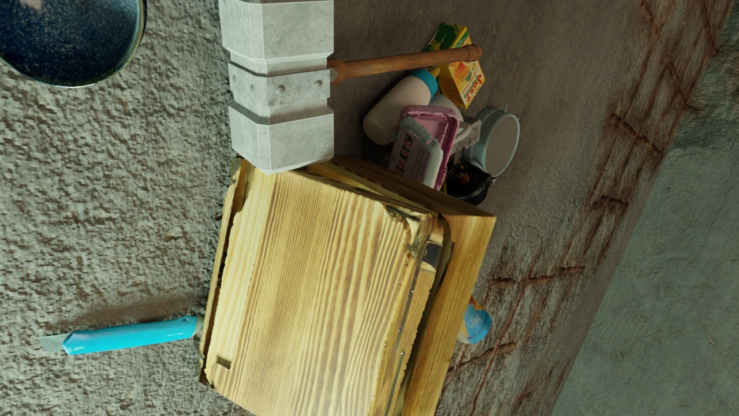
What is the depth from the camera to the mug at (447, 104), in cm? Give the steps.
Edge pixels: (437, 93), (462, 140)
Actual size across the view: about 7.4 cm
Apparent size = sqrt((462 - 437)^2 + (140 - 93)^2) = 53 px
Focal length: about 530 px
Distance from the camera = focal length * actual size / apparent size = 530 * 7.4 / 53 = 74.0 cm
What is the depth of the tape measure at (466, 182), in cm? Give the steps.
Edge pixels: (447, 174), (487, 194)
Actual size across the view: about 7.1 cm
Apparent size = sqrt((487 - 447)^2 + (194 - 174)^2) = 45 px
Distance from the camera = focal length * actual size / apparent size = 530 * 7.1 / 45 = 83.6 cm
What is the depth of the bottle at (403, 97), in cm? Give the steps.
Edge pixels: (438, 66), (368, 137)
Actual size across the view: about 13.4 cm
Apparent size = sqrt((438 - 368)^2 + (137 - 66)^2) = 100 px
Distance from the camera = focal length * actual size / apparent size = 530 * 13.4 / 100 = 71.0 cm
